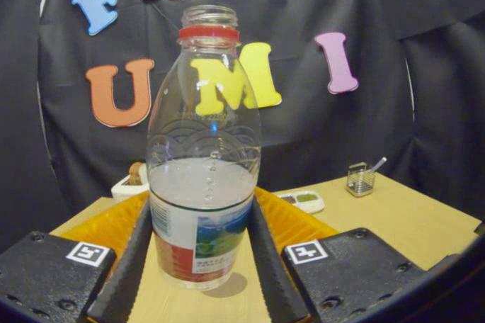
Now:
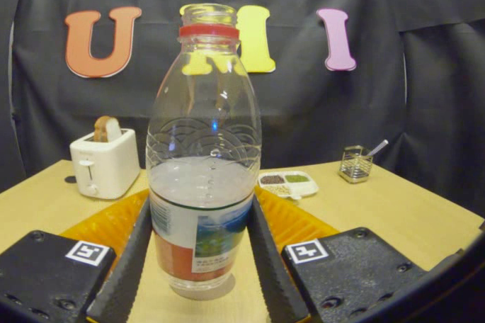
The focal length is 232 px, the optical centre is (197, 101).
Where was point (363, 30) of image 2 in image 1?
[362, 45]
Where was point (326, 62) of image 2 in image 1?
[329, 87]
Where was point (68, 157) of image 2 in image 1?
[108, 196]
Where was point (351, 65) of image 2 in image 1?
[353, 85]
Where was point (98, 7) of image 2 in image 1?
[114, 61]
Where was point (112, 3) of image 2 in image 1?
[126, 56]
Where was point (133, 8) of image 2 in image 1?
[146, 60]
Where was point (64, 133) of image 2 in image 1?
[103, 178]
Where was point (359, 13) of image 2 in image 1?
[356, 29]
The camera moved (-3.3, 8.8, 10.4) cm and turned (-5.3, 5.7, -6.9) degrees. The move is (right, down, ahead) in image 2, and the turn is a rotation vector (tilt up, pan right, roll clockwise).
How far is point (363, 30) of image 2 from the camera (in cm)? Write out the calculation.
Match in image 1: (362, 45)
Lens distortion: too large to triangulate
Depth ≈ 82.2 cm
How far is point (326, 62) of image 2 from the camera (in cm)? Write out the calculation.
Match in image 1: (329, 87)
Lens distortion: too large to triangulate
Depth ≈ 80.6 cm
